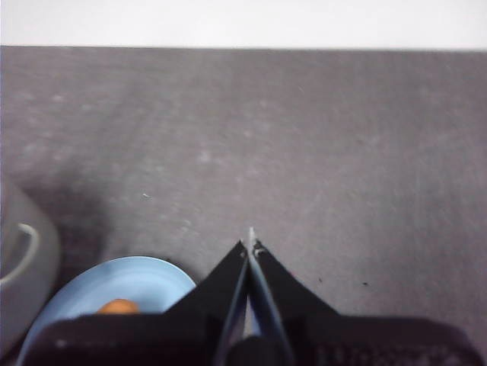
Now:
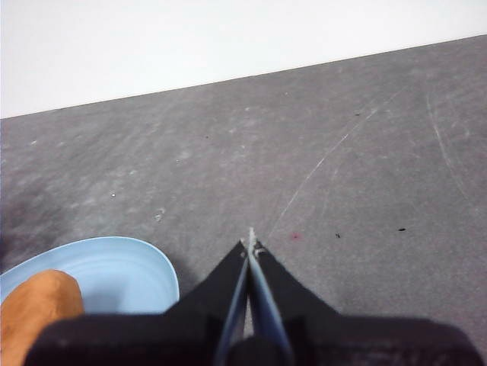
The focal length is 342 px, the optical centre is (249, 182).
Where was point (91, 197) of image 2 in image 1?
[126, 193]
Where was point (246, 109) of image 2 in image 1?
[262, 104]
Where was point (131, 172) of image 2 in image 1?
[158, 168]
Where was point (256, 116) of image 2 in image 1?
[270, 117]
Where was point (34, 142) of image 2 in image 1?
[57, 97]
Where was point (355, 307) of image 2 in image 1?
hidden
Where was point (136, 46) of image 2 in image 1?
out of view
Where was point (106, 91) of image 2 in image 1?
[122, 36]
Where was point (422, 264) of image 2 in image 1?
hidden
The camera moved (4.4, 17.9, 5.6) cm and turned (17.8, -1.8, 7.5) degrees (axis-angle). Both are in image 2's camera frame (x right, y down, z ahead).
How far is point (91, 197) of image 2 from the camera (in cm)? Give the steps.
Match in image 1: (126, 193)
Lens distortion: small
Without the rotation = (126, 193) rotated by (-17.8, 1.8, -7.5) degrees = (140, 320)
Disparity in y = 320 − 197 = 123 px
Pixels from centre = 320 − 182 = 138 px
Depth = (focal length × move down − pixels from centre × move ahead) / disparity = (342 × 17.9 − 138 × 5.6) / 123 = (6121.8 − 772.8) / 123 = 5349 / 123 = 43.5 cm
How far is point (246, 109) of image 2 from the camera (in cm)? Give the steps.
Match in image 1: (262, 104)
Lens distortion: small
Without the rotation = (262, 104) rotated by (-17.8, 1.8, -7.5) degrees = (269, 210)
Disparity in y = 210 − 109 = 101 px
Pixels from centre = 210 − 182 = 28 px
Depth = (focal length × move down − pixels from centre × move ahead) / disparity = (342 × 17.9 − 28 × 5.6) / 101 = (6121.8 − 156.8) / 101 = 5965 / 101 = 59.1 cm
